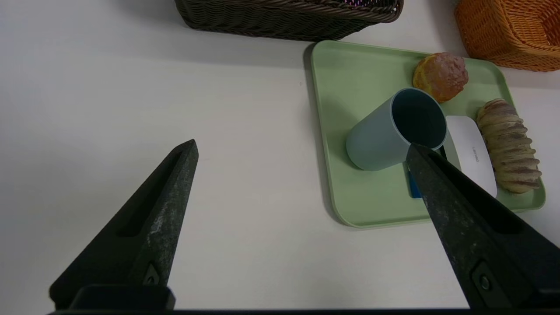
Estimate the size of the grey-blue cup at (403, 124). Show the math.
Physical size ≈ 11.3 cm
Edge pixels: (346, 147), (441, 110)
Apparent size = sqrt((441 - 346)^2 + (147 - 110)^2) = 102 px
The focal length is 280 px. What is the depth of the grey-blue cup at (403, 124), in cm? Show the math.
Depth = focal length * physical size / apparent size = 280 * 11.3 / 102 = 31.0 cm
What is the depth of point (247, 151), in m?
0.34
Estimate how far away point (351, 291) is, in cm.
32.3
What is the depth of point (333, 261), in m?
0.33
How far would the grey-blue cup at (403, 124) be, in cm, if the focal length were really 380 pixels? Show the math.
Depth = focal length * physical size / apparent size = 380 * 11.3 / 102 = 42.1 cm
